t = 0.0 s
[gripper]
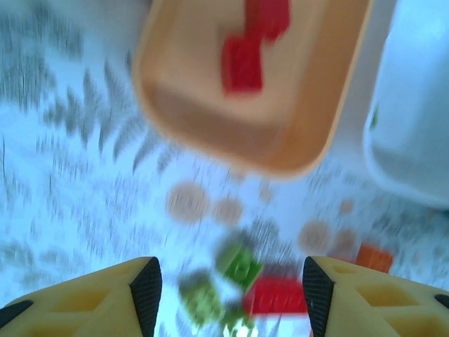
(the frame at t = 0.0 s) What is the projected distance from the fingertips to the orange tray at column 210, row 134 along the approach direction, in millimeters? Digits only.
175
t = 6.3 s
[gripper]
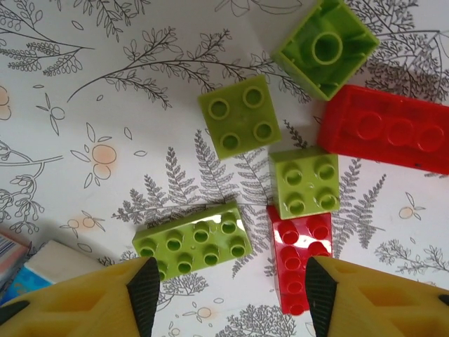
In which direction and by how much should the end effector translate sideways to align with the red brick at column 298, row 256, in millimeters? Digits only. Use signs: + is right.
36
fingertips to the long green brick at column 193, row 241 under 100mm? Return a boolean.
True
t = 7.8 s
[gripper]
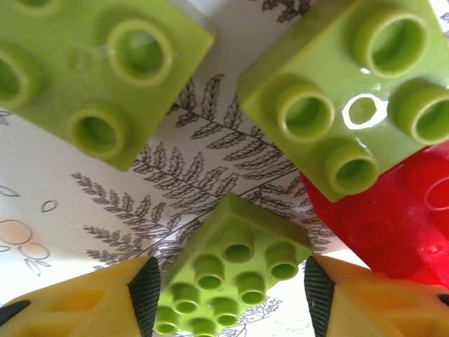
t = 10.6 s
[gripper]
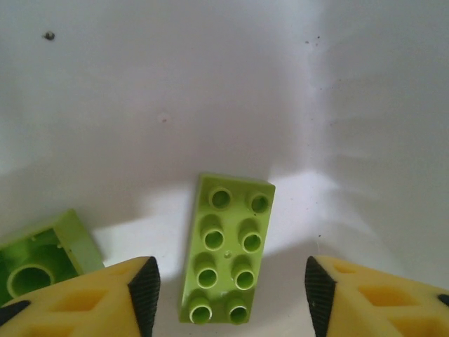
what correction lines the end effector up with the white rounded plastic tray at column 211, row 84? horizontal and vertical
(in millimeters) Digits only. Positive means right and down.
-8, -54
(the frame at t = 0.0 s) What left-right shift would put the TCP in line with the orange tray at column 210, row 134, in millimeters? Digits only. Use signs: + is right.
-18
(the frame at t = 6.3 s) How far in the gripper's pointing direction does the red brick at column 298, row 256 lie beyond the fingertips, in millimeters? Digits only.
41
